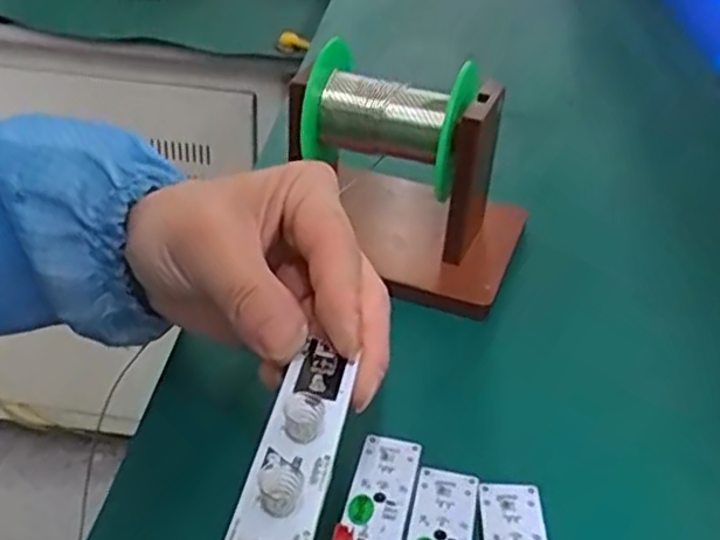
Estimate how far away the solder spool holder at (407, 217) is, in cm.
39.1
